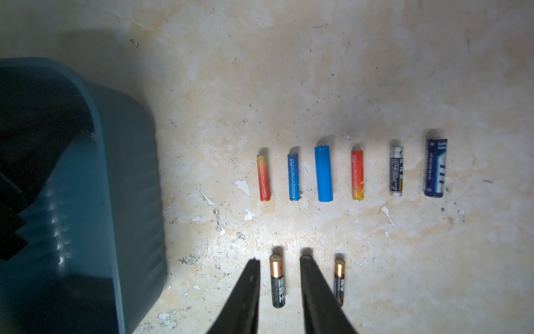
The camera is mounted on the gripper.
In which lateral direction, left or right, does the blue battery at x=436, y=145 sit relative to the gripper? My answer: right.
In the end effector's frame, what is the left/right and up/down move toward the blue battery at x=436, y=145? Move the gripper 139mm right and 30mm up.
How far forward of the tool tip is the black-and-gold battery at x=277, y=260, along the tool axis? Close to 65mm.
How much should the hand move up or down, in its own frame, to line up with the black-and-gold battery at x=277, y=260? Move 76mm down.
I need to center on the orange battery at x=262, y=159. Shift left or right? For the orange battery at x=262, y=159, it's left.
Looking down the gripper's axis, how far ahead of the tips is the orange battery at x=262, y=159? About 100mm, forward only.
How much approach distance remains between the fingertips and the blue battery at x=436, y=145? Roughly 87mm ahead of the tips.
